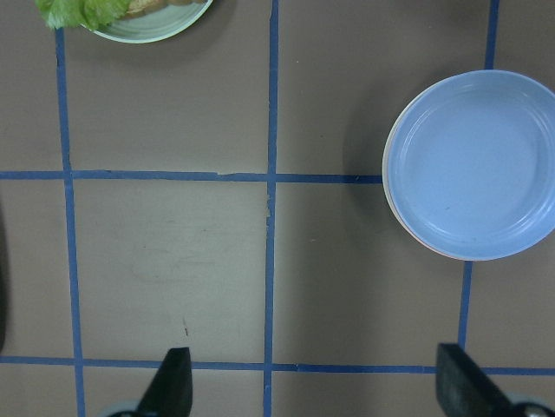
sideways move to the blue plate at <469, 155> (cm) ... right: 20
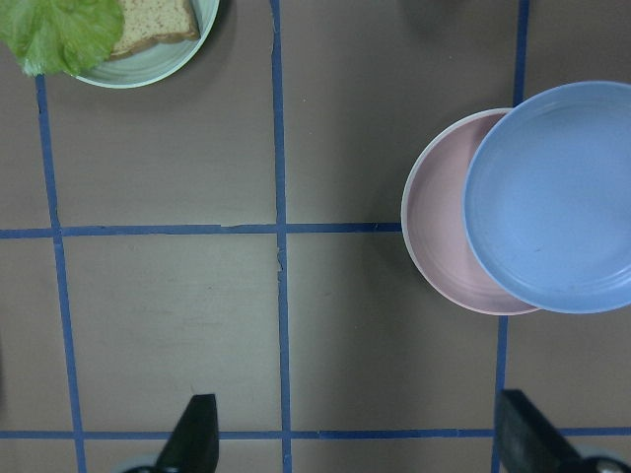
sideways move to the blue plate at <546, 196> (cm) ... right: 22
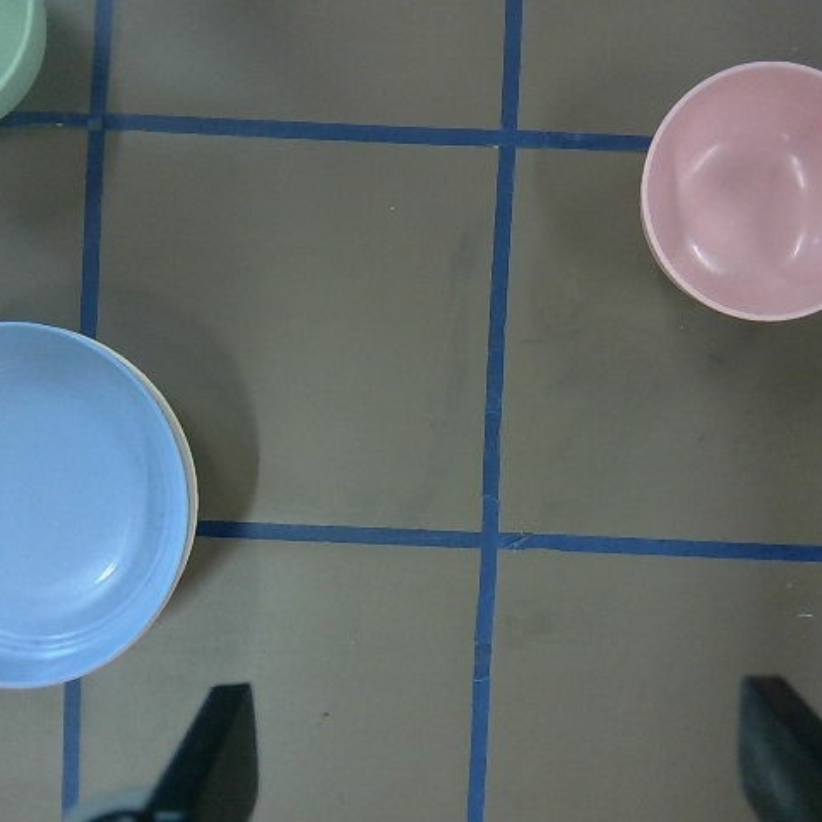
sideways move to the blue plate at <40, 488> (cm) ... left: 25
